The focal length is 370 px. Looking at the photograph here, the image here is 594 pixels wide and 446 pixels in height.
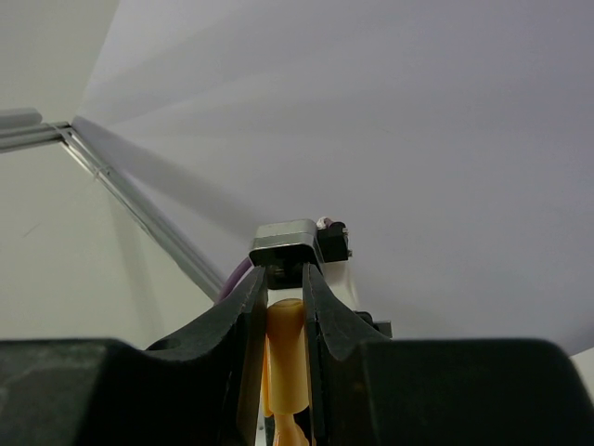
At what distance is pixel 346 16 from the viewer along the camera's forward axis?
496 millimetres

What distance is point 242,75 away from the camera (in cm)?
59.0

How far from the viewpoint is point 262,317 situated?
0.352 feet

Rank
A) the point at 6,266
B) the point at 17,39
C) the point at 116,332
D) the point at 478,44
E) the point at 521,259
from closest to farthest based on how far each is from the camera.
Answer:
1. the point at 478,44
2. the point at 521,259
3. the point at 17,39
4. the point at 6,266
5. the point at 116,332

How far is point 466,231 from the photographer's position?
0.546 meters

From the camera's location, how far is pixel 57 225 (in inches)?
34.78

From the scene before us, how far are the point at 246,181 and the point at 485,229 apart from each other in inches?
15.80

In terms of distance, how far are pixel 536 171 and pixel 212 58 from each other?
514 mm

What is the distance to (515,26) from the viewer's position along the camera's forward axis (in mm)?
430

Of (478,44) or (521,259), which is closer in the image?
(478,44)

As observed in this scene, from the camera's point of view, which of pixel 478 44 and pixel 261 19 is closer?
pixel 478 44

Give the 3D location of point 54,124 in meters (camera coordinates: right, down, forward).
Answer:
(-0.537, -0.223, 0.796)

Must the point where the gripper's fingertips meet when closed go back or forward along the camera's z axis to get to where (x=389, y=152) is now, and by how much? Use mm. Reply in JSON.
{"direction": "forward", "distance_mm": 396}

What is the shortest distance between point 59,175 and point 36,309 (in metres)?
0.330

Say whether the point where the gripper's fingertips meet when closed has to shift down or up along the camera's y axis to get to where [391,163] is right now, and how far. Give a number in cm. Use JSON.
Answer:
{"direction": "up", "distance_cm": 11.2}

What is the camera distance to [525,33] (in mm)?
429

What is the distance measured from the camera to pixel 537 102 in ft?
1.474

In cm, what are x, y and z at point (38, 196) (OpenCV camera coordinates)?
(-61.5, -6.9, 85.7)

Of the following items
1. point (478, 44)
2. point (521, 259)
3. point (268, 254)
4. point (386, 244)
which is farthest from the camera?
point (386, 244)

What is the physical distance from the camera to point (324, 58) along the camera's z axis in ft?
1.734

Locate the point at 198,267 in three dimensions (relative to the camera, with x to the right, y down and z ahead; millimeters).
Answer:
(-211, 87, 768)

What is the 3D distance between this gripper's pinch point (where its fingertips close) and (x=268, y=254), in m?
0.072

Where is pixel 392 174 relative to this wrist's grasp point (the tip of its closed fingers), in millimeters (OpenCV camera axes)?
(147, -97, 407)

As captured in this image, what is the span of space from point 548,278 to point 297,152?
0.419 meters

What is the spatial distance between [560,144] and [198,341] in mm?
532

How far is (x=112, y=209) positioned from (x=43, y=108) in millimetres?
259

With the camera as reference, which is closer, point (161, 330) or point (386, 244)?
point (386, 244)
